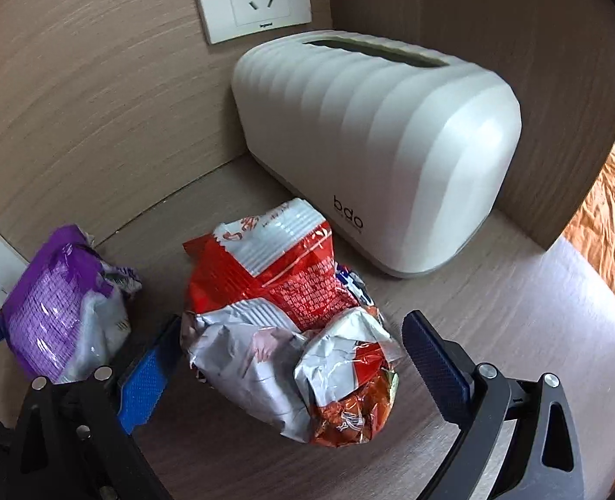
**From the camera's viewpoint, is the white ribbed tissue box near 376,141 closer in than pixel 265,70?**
yes

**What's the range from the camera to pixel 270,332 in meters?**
0.081m

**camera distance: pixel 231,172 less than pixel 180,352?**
no

